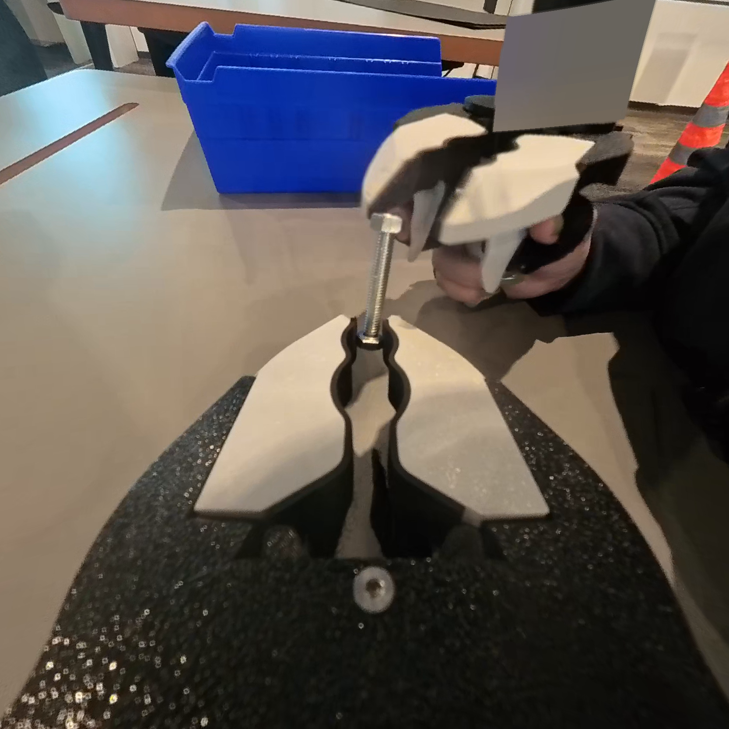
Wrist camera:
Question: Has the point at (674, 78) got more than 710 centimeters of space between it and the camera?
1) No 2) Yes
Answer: 1

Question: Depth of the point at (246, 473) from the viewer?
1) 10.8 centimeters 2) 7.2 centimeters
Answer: 2

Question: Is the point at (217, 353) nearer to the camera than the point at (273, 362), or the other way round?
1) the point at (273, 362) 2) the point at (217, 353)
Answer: 1

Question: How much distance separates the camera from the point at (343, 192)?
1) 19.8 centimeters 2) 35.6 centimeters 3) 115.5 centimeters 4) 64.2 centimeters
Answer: 2

